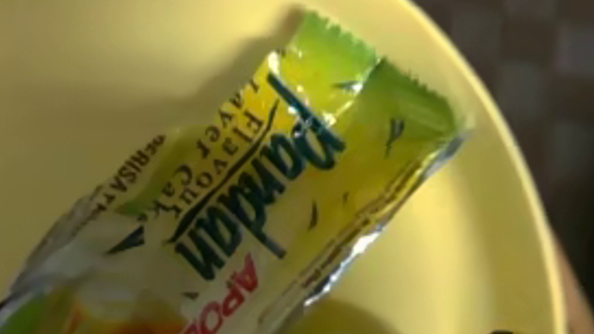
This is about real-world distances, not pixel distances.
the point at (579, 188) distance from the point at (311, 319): 6.8 cm
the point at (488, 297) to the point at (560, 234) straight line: 3.0 cm
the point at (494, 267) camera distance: 14.2 cm
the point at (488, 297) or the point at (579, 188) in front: the point at (488, 297)
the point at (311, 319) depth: 14.7 cm
